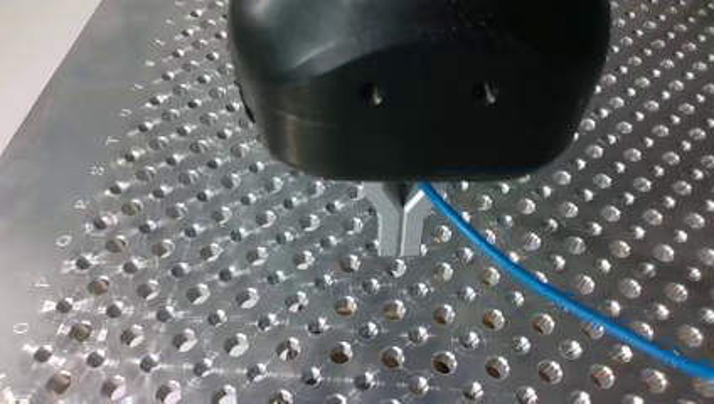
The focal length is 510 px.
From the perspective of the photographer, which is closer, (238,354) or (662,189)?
(238,354)

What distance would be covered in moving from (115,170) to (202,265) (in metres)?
0.07

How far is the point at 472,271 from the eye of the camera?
0.22 metres

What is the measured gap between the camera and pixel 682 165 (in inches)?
10.37

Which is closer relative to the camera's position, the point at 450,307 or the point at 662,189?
the point at 450,307

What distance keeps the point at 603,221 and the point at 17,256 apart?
0.26 meters

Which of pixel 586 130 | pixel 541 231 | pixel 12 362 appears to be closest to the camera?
pixel 12 362

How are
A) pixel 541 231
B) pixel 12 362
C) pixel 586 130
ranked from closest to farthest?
1. pixel 12 362
2. pixel 541 231
3. pixel 586 130

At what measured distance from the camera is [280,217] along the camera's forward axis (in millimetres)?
233

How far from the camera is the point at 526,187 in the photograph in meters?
0.25

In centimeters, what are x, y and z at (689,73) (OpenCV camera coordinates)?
(19.7, -8.7, 30.8)

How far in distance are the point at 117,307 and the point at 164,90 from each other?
128mm

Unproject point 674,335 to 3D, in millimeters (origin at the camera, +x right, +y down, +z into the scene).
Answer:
(127, 48, 208)

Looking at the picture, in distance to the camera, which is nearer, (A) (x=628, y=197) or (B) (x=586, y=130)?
(A) (x=628, y=197)

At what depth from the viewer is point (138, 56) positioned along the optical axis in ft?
0.96

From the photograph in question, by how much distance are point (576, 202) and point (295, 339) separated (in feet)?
0.48

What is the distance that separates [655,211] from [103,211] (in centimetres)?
25.7

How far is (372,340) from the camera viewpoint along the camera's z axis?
20.1cm

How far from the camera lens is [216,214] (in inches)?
9.21

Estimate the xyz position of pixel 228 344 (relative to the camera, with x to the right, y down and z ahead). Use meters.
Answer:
(-0.052, 0.049, 0.199)

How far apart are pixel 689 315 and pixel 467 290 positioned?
93 mm

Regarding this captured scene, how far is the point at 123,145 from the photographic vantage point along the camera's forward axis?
0.833ft

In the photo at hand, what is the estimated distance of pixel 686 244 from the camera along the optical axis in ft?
0.77
